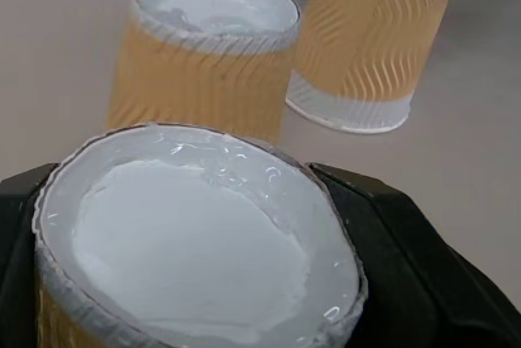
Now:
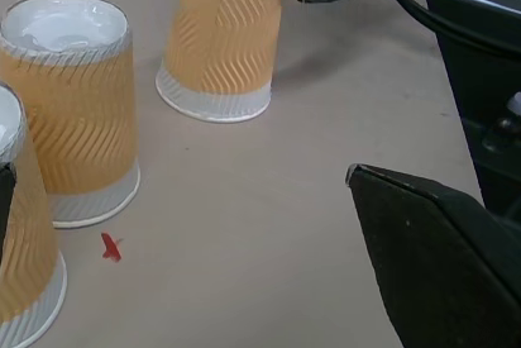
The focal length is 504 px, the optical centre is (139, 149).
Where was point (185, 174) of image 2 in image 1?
hidden
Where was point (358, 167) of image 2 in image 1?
on the gripper
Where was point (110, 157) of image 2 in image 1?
hidden
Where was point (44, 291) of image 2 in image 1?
hidden
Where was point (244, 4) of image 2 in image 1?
out of view
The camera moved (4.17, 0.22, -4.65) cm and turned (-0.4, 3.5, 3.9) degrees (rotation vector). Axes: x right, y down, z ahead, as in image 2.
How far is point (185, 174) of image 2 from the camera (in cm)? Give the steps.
Match in image 1: hidden, so can't triangulate
Depth by eye ≈ 27.4 cm
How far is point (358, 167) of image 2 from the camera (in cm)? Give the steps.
Match in image 1: it moves with the camera, so can't triangulate
Depth by eye ≈ 10.4 cm
